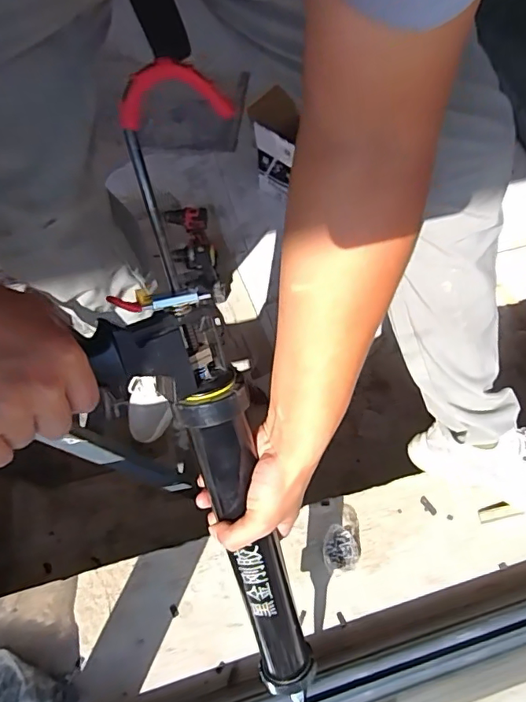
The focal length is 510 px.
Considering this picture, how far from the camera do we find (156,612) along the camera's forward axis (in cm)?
71.6

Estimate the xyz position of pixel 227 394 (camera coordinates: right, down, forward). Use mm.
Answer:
(-25, 37, 405)

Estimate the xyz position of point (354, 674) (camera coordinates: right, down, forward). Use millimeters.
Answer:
(123, 430, 621)

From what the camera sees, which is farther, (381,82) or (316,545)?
(316,545)

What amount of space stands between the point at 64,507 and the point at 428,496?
1212 millimetres

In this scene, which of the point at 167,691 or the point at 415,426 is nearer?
the point at 167,691

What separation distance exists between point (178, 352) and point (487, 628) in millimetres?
581

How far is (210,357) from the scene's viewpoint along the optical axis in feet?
1.338

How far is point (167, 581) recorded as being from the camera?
0.736 m

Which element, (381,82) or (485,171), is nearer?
(381,82)

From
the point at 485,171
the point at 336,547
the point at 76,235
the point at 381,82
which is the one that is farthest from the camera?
the point at 336,547

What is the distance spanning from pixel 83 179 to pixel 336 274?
34.7 cm

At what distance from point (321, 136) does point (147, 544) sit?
1.381 meters

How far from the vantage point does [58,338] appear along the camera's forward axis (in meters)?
0.308

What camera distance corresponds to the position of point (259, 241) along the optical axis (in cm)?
209.2

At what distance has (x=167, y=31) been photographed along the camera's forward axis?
44.2 cm

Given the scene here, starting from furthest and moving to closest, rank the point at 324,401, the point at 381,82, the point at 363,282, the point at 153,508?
the point at 153,508 > the point at 324,401 > the point at 363,282 > the point at 381,82

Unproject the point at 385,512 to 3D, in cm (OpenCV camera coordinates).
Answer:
(20.0, 26.3, 78.0)

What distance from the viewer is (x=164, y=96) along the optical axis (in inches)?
95.38

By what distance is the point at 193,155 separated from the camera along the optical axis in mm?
2235

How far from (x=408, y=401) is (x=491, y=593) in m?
0.933

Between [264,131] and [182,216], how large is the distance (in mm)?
441

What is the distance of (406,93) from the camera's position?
293 millimetres
